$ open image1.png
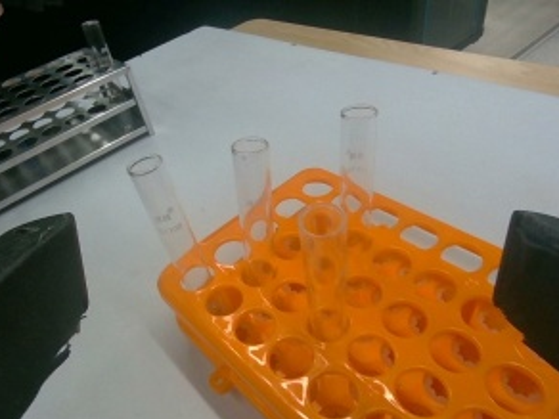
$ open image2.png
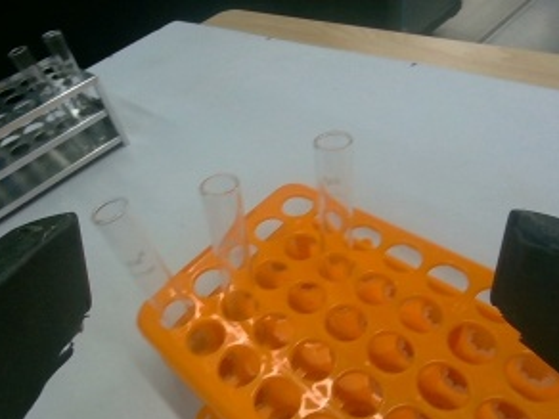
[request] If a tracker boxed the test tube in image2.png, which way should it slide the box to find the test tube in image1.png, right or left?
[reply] left
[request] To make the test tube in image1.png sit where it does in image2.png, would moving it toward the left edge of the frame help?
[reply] no
